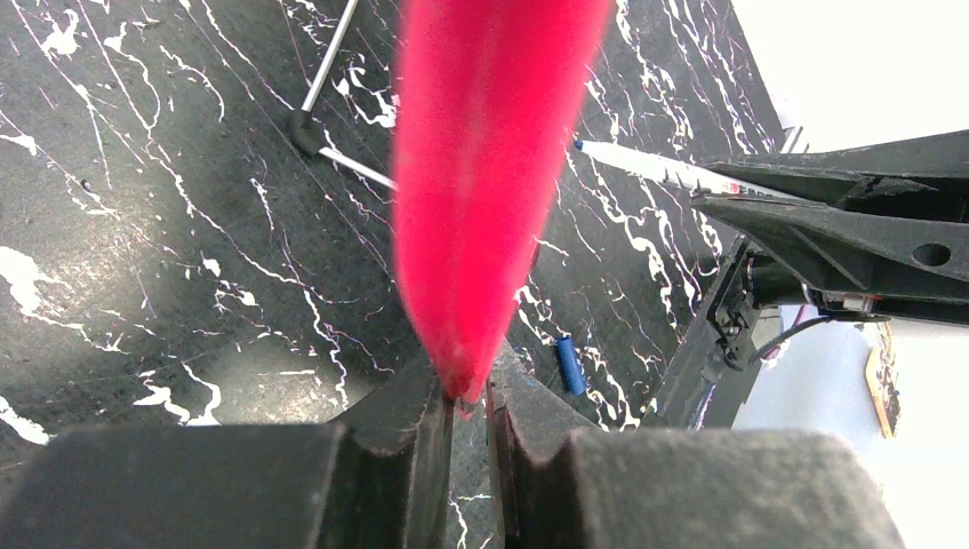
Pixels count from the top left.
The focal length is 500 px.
Horizontally, the marker at column 664, row 170 is offset from the gripper to the right.
Ignoring sideways offset, the marker at column 664, row 170 is ahead of the fingertips along the tool axis by 8 centimeters.
